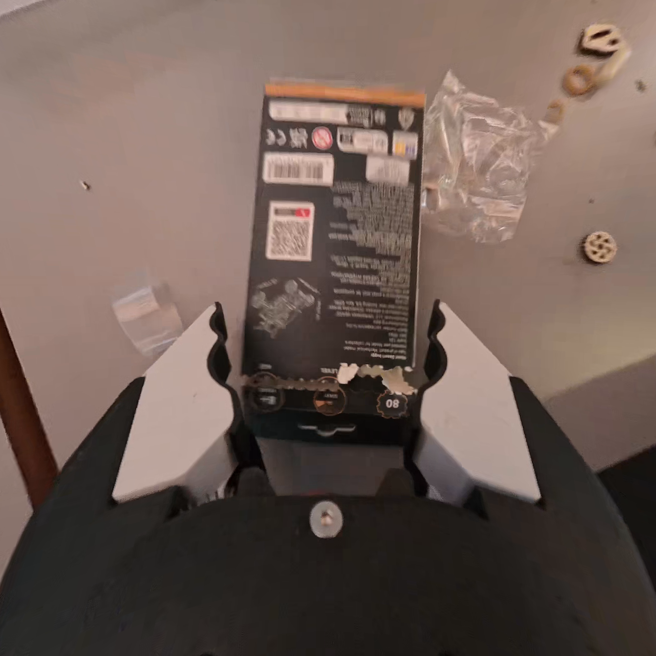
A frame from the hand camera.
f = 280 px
point (119, 269) distance from lens: 16.7 cm
distance point (571, 384) to point (147, 295): 27.0 cm
distance from camera to point (127, 303): 14.6 cm
point (232, 208) depth value: 17.4 cm
